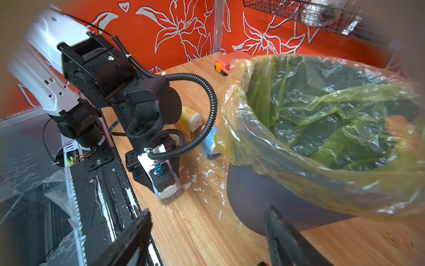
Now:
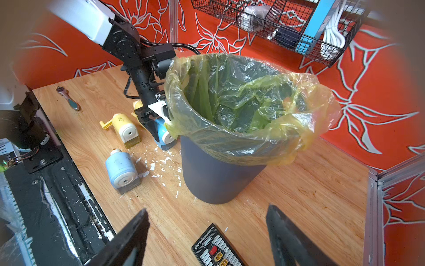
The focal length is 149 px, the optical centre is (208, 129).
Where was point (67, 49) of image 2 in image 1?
hidden
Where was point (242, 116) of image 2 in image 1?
[308, 133]
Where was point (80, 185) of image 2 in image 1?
[126, 189]
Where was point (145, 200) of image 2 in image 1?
[186, 216]
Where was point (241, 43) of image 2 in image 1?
[297, 41]
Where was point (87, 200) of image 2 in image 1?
[132, 206]
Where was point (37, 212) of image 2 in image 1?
[91, 211]
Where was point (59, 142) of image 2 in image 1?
[112, 143]
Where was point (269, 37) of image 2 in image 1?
[344, 31]
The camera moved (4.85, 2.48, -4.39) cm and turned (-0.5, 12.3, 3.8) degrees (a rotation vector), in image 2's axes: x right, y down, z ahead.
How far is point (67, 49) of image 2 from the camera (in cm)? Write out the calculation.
Same point in image 1: hidden, so can't triangulate
Depth ≈ 61.7 cm
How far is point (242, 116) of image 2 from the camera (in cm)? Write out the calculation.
Same point in image 1: (308, 133)
Lens distortion: small
With the camera's turn undone = (308, 133) rotated by (0.5, -12.3, -3.8) degrees = (267, 126)
Shift in x = 267 - 242 = 25 px
Pixels from centre = 267 - 208 = 59 px
Depth = (focal length · move right - pixels from centre · move ahead) / shift = (149 · 4.85 - 59 · (-4.39)) / 25 = (722.65 - (-259.01)) / 25 = 981.66 / 25 = 39.3 cm
